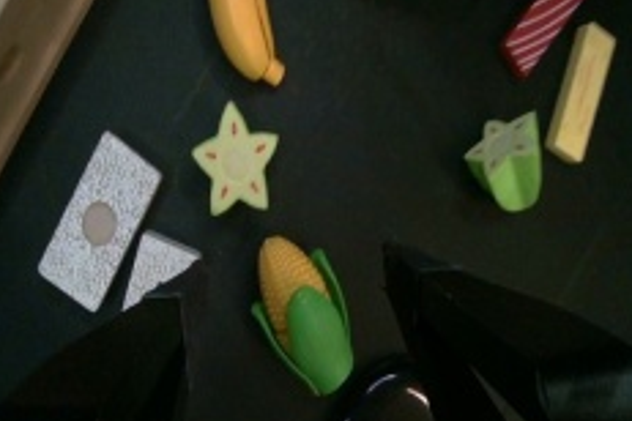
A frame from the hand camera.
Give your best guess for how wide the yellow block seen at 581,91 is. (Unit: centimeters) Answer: Approximately 3.0 cm.
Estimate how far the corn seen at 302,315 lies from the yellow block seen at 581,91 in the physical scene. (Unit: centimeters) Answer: That's roughly 24.7 cm.
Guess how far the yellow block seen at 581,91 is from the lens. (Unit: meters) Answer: Maybe 0.312 m.
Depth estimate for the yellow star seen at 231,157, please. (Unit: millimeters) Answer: Depth: 243 mm.
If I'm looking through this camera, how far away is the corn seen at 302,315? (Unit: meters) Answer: Estimated at 0.244 m.
